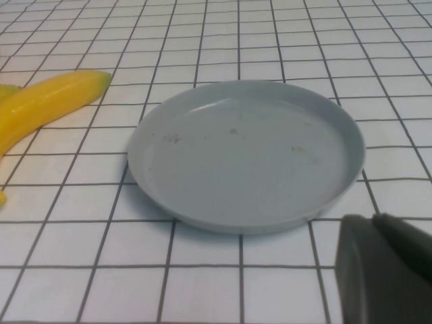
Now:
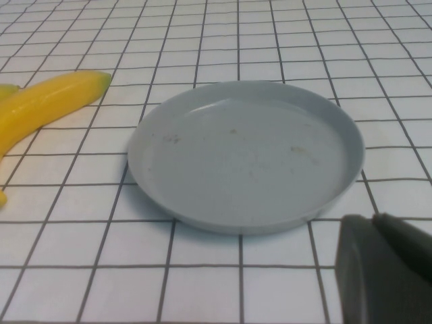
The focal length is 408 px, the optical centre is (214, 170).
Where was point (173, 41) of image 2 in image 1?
[174, 40]
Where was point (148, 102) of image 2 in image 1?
[149, 102]
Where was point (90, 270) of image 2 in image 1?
[89, 270]
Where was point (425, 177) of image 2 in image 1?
[426, 176]
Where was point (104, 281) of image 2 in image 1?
[104, 282]
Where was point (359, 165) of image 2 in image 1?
[360, 165]
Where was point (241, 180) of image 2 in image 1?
[241, 180]
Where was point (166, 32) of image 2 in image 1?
[166, 32]
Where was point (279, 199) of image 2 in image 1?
[280, 199]
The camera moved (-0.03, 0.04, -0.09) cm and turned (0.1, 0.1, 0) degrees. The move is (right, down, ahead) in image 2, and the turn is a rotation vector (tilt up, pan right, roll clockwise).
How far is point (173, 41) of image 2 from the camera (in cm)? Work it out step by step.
Same point in image 1: (174, 40)
Lens distortion: small
Corrected for the turn = (174, 40) rotated by (-0.1, -0.1, 0) degrees = (173, 41)
Shift in x = 173 − 173 = 0 px, too small to triangulate
Depth ≈ 52.7 cm
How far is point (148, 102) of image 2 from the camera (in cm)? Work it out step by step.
Same point in image 1: (149, 102)
Lens distortion: small
Corrected for the turn = (149, 102) rotated by (-0.1, -0.1, 0) degrees = (148, 103)
Shift in y = 103 − 102 = 1 px, too small to triangulate
Depth ≈ 42.1 cm
